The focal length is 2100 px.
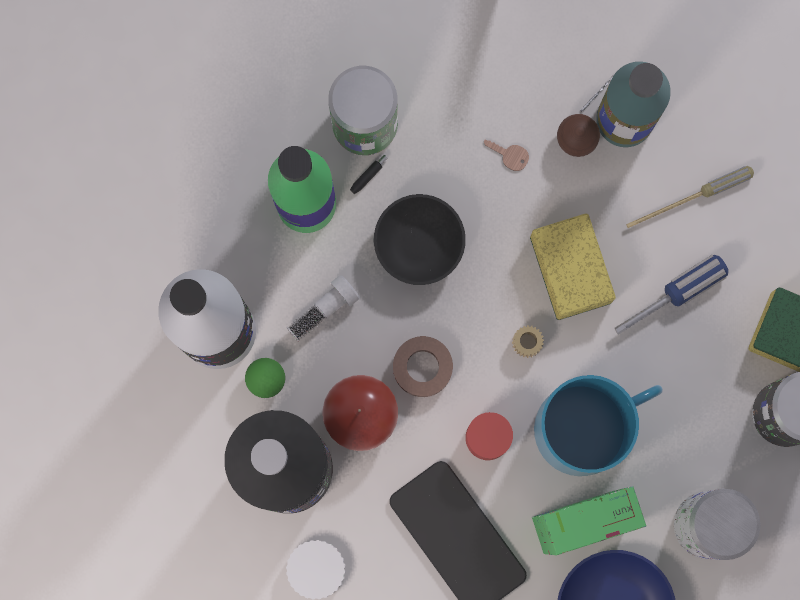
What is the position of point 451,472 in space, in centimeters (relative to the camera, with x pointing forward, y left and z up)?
(206.4, -5.1, -17.0)

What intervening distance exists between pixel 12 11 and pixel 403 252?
0.47 m

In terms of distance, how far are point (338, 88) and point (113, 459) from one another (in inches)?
16.98

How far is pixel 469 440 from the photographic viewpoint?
2.02 meters

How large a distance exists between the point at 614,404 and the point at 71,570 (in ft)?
1.84

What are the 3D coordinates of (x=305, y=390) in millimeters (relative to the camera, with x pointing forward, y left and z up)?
(2081, 94, -90)

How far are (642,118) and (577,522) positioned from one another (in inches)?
15.26

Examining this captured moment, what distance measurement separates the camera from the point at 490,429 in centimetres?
202.4

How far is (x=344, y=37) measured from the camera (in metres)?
2.12

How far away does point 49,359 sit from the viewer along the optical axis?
2085 millimetres

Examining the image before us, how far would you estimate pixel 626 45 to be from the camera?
2.12 metres

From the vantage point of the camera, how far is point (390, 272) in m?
2.06

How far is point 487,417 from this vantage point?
202.5 cm

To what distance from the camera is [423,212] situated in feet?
6.87

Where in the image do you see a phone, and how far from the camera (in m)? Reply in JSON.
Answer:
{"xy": [457, 535], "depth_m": 2.057}

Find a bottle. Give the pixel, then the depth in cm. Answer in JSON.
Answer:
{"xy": [633, 104], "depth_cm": 196.0}
